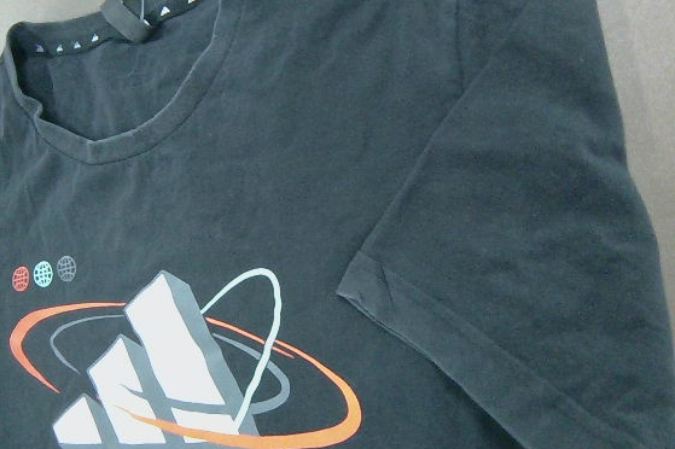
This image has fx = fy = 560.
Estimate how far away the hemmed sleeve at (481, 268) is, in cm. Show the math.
True span ≈ 13.4 cm
Edges: (347, 301), (650, 227)
Span in the image = √((650 - 347)² + (301 - 227)²) = 312 px
Depth = focal length × true span / span in the image = 560 × 13.4 / 312 = 24.1 cm
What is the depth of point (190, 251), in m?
0.330
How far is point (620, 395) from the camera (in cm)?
21.1
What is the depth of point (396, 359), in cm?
27.0
